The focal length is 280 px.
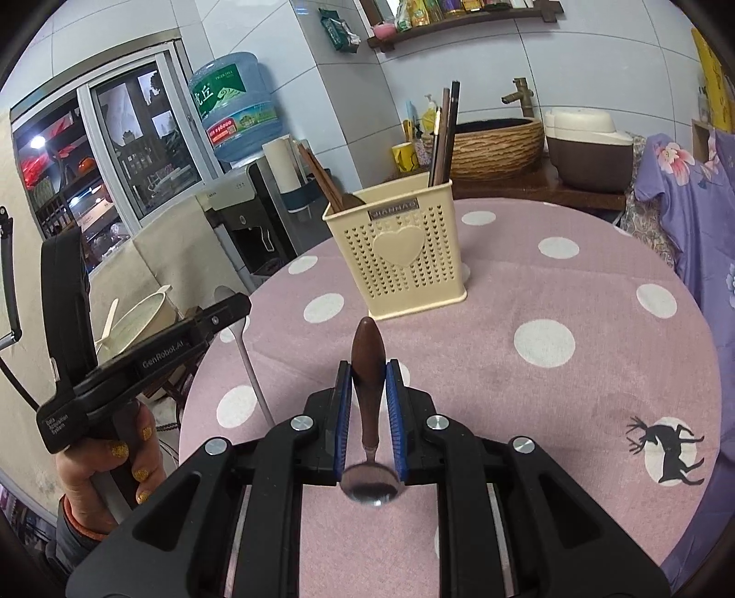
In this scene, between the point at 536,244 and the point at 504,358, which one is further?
the point at 536,244

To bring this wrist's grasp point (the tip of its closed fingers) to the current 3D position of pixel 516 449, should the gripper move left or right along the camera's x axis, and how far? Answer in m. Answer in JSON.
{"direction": "right", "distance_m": 0.038}

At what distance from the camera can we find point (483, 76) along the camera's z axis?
0.731 meters

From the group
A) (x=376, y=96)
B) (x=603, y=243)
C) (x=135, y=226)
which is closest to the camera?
(x=603, y=243)

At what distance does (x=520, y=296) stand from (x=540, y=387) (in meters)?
0.135

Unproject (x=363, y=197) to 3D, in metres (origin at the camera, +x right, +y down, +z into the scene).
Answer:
(-0.006, -0.124, 0.336)

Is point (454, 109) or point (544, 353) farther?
point (544, 353)

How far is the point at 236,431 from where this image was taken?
0.288m

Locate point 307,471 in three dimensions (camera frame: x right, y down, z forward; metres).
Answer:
(-0.015, 0.044, 0.061)

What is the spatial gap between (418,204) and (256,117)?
762mm

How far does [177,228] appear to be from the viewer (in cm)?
83.7

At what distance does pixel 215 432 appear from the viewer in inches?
11.54

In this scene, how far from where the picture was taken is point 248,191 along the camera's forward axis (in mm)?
751

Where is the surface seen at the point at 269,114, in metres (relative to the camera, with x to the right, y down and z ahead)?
(-0.326, -0.603, 0.752)

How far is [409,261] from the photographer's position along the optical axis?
1.038ft

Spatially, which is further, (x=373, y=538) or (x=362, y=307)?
(x=362, y=307)

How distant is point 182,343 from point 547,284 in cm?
38.2

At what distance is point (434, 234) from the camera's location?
29.5cm

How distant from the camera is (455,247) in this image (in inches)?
12.01

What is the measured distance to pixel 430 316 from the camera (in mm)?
345

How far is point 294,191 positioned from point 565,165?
72.6 centimetres

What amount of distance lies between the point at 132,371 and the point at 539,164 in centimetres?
95.5

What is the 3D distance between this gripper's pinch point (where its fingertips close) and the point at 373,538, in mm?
155

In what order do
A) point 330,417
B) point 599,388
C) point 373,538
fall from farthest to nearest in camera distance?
point 599,388, point 373,538, point 330,417

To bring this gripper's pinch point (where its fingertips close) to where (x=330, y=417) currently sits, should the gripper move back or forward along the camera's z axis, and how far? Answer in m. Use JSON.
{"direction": "back", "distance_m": 0.049}

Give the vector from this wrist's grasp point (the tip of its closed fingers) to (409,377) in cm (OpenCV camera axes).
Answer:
(4.2, 4.6, 15.2)

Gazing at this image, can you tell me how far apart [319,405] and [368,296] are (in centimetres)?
26.6
